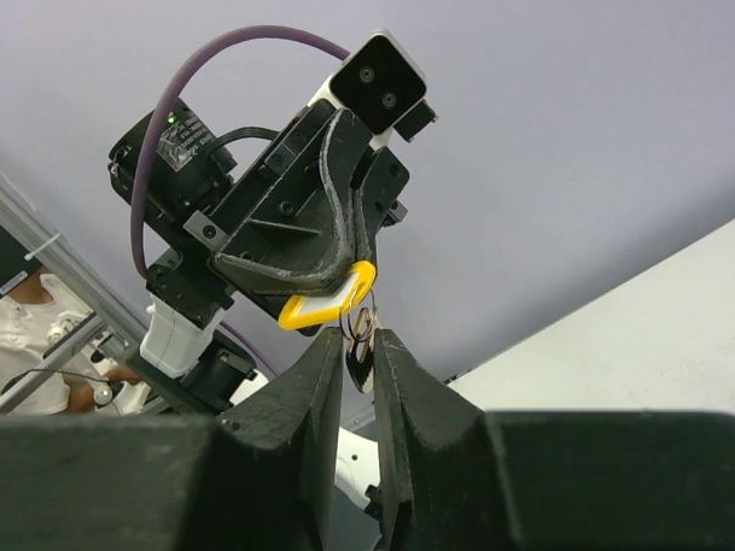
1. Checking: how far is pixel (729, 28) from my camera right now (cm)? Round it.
Maybe 64 centimeters.
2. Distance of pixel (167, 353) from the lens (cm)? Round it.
49 centimeters from the camera.
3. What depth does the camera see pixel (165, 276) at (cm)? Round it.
34 centimeters from the camera.
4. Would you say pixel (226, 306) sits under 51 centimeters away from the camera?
yes
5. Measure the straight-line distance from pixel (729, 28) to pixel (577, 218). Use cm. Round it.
Approximately 31 centimeters.
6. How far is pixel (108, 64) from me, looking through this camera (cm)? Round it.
57 centimeters or so.
